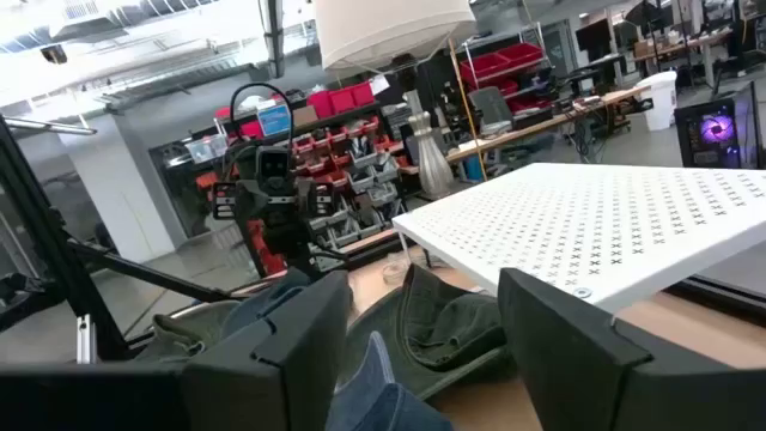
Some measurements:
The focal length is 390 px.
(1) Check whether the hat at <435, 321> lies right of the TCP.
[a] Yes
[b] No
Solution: [a] Yes
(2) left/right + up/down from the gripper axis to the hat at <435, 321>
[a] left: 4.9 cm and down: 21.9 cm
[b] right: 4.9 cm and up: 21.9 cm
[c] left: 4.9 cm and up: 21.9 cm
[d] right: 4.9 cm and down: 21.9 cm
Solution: [d] right: 4.9 cm and down: 21.9 cm
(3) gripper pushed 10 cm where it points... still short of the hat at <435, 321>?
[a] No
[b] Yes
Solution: [b] Yes
